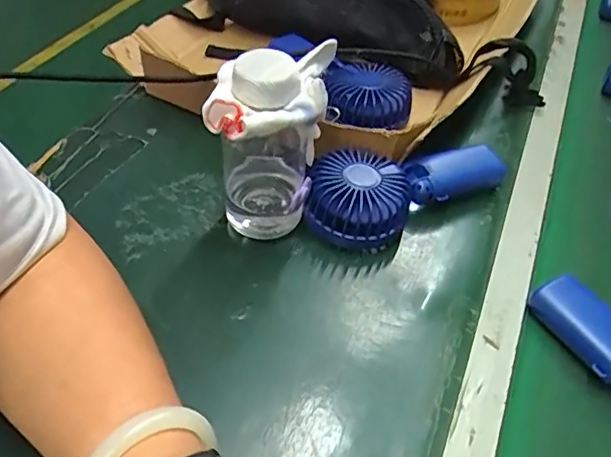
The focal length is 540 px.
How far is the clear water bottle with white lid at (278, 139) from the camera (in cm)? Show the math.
Opposite edges: (275, 49), (246, 237)
Physical size ≈ 14.7 cm
Size in the image = sqrt((275 - 246)^2 + (237 - 49)^2) = 190 px
Distance = focal length * physical size / size in the image = 540 * 14.7 / 190 = 41.8 cm
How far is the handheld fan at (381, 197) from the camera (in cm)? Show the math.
Opposite edges: (309, 190), (500, 183)
Physical size ≈ 16.9 cm
Size in the image = sqrt((500 - 309)^2 + (190 - 183)^2) = 191 px
Distance = focal length * physical size / size in the image = 540 * 16.9 / 191 = 47.8 cm
